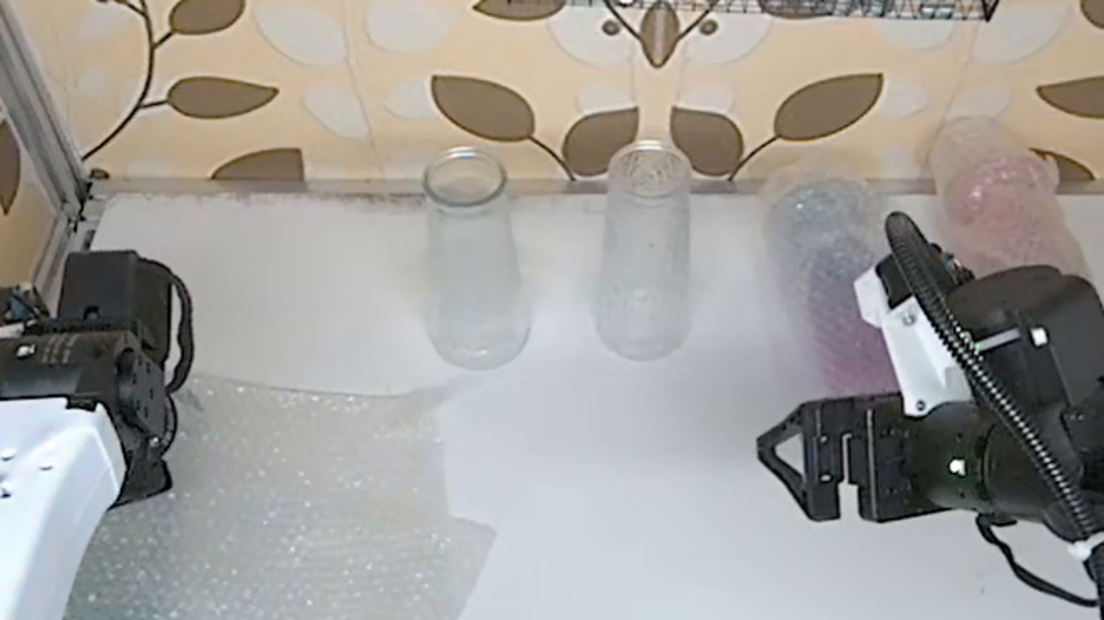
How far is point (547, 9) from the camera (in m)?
1.120
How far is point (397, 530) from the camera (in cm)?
97.5
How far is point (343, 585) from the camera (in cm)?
94.6
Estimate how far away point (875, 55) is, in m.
1.147
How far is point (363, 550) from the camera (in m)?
0.964
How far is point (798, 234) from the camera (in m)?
1.083
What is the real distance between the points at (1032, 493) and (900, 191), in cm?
69.7
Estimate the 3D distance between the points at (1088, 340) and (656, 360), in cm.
56.5
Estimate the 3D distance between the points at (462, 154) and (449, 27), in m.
0.194
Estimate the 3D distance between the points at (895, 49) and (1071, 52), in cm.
16.0
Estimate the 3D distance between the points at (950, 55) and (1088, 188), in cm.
24.0
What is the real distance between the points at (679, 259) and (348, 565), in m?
0.362
